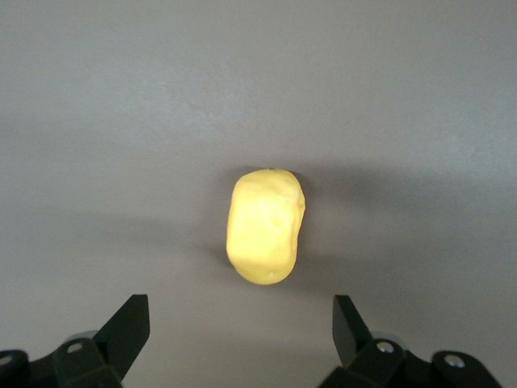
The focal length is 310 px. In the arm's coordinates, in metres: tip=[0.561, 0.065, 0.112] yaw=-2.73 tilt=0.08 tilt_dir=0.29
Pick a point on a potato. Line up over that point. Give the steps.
Potato: at (268, 200)
Spot straight below the gripper: (254, 273)
Gap right in the picture ≈ 0.012 m
Gap up in the picture ≈ 0.056 m
Picture right, in the arm's axes = (cos(yaw), sin(yaw)) = (cos(-2.73), sin(-2.73)) = (-0.916, -0.400)
Picture up, in the arm's axes = (-sin(yaw), cos(yaw)) = (0.400, -0.916)
Move = gap right × picture right + gap up × picture up = 0.012 × (-0.916, -0.400) + 0.056 × (0.400, -0.916) = (0.011, -0.056) m
Target = tip + move = (0.561, 0.065) + (0.011, -0.056) = (0.572, 0.009) m
Length of the move = √(0.011² + (-0.056)²) = 0.057 m
Already lined up (within 0.02 m)? 0.057 ≥ 0.02, so no
